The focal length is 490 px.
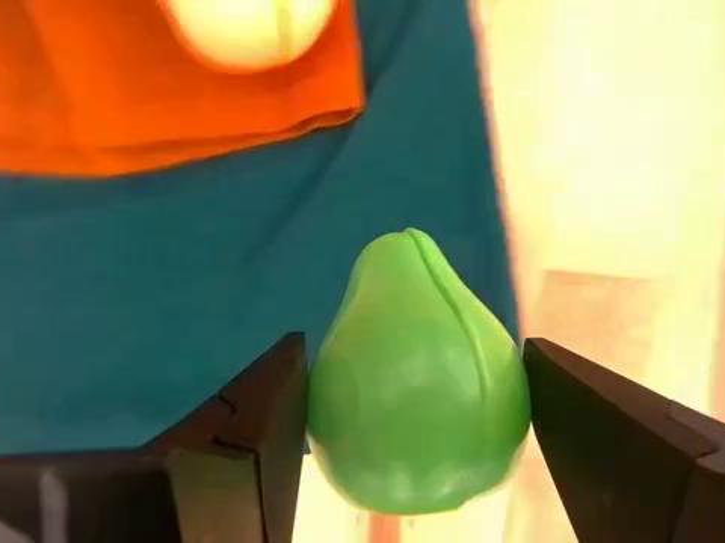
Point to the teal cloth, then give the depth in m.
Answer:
[162,287], 0.188 m

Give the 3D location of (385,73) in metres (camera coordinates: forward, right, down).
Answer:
(0.172, 0.008, -0.070)

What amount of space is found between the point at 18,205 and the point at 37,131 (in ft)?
0.099

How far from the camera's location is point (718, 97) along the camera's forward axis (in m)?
0.171

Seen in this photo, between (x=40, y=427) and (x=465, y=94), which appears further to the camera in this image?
(x=40, y=427)

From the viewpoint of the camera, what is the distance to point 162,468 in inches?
1.49

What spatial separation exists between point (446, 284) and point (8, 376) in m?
0.190

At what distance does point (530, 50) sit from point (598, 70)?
0.025 m

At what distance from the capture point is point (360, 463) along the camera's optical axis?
9.3cm

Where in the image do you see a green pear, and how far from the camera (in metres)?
(416, 374), 0.094 metres

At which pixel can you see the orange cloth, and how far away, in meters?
[117, 89], 0.164 meters

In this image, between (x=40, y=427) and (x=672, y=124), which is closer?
(x=672, y=124)

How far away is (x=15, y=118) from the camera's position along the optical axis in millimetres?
177

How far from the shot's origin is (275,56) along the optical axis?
152mm

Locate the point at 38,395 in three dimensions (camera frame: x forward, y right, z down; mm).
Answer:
(198, -131, 50)

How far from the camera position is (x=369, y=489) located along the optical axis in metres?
0.094

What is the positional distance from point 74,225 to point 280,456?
157 millimetres

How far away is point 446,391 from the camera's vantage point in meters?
0.092

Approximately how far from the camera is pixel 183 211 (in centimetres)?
18.3
